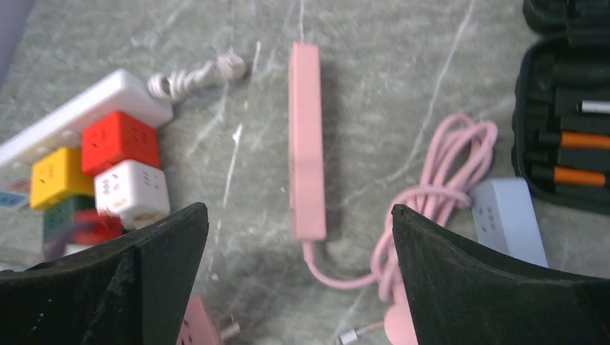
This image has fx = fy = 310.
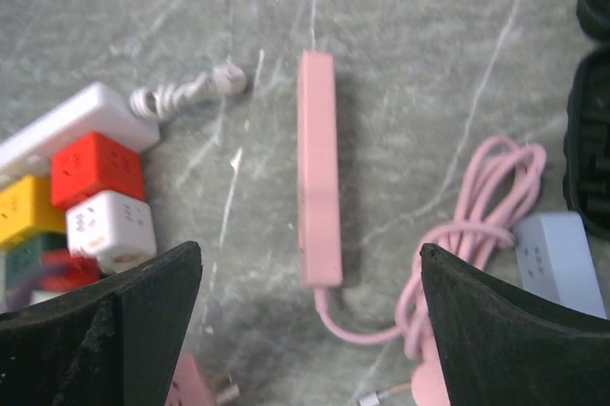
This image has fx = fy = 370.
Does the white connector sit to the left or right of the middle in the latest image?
left
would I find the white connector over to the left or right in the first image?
left
